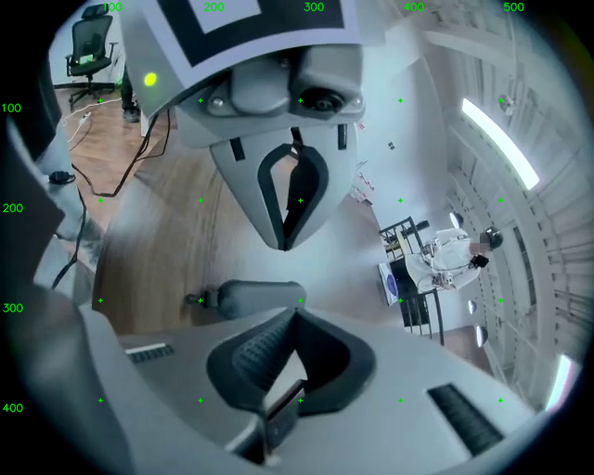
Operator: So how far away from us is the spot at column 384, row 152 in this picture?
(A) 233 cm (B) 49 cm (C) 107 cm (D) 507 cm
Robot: (A)
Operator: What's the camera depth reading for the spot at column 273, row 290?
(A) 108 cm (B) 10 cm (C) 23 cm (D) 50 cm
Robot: (C)
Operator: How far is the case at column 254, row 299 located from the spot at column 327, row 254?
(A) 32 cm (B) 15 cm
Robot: (A)
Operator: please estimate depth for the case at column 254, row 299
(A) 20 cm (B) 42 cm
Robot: (A)
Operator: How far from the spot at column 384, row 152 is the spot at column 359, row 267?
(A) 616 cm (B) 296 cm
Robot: (B)
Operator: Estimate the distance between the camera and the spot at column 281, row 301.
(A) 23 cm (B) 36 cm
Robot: (A)
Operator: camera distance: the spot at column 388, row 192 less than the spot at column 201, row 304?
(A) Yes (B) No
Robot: (B)
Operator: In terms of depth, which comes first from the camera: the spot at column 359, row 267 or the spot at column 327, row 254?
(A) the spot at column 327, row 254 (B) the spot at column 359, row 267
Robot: (A)
